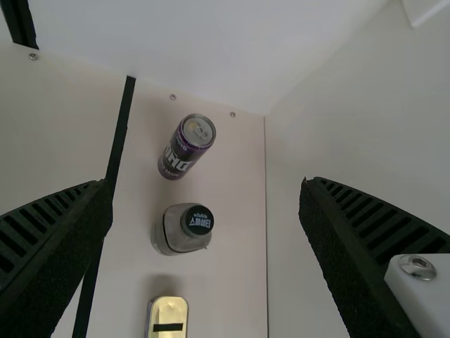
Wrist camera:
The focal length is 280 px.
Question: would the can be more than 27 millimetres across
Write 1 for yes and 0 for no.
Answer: 1

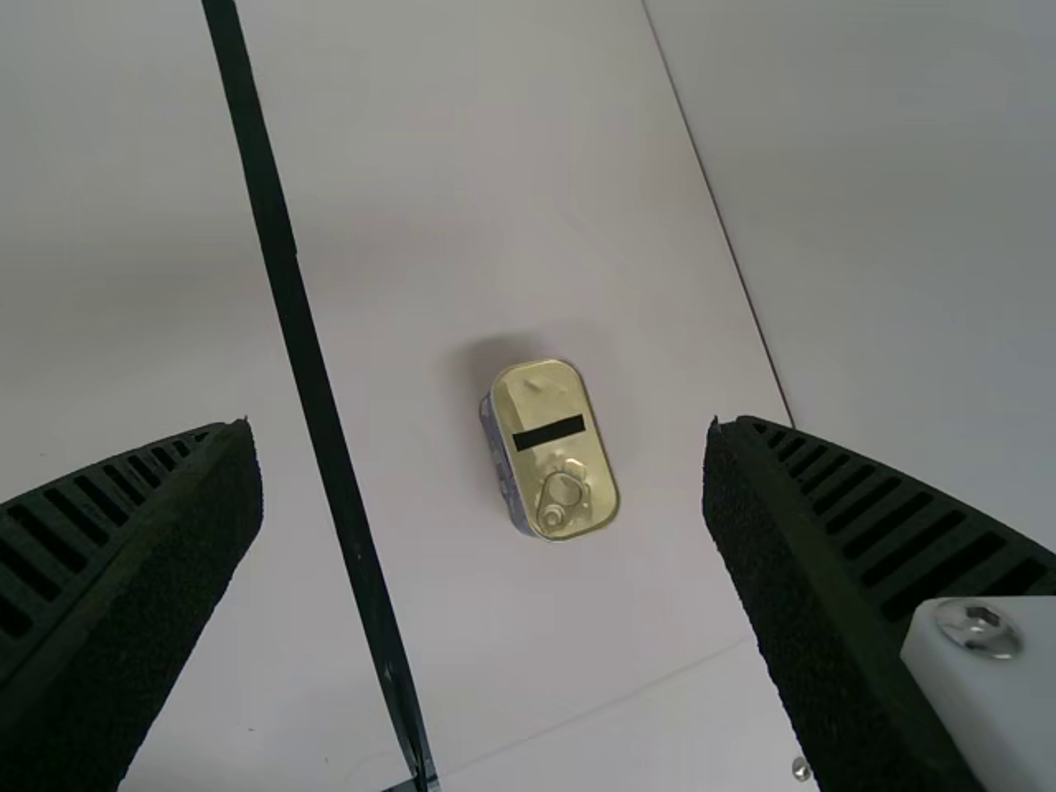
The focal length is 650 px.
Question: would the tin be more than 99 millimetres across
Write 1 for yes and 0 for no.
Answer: 0

